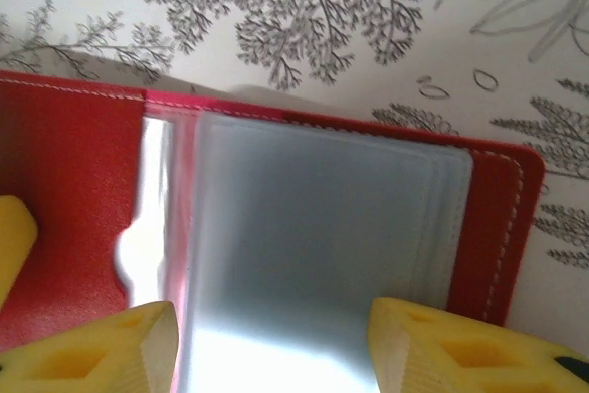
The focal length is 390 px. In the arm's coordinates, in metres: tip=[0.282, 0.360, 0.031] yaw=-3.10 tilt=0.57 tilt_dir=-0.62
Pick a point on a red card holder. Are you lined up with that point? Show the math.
Red card holder: at (61, 158)
Spot straight below the gripper: (288, 304)
Offset right in the image ≈ -0.074 m
Offset up in the image ≈ 0.036 m
Image right, in the arm's axes = (cos(yaw), sin(yaw)) = (cos(-3.10), sin(-3.10)) = (-0.999, -0.042)
Image up, in the arm's axes = (-sin(yaw), cos(yaw)) = (0.042, -0.999)
Move = offset right × image right + offset up × image up = -0.074 × (-0.999, -0.042) + 0.036 × (0.042, -0.999) = (0.075, -0.033) m
New position = tip + move = (0.282, 0.360) + (0.075, -0.033) = (0.357, 0.327) m
Distance to move = √(0.075² + (-0.033)²) = 0.082 m
Lined up (within 0.02 m)? 0.082 ≥ 0.02, so no
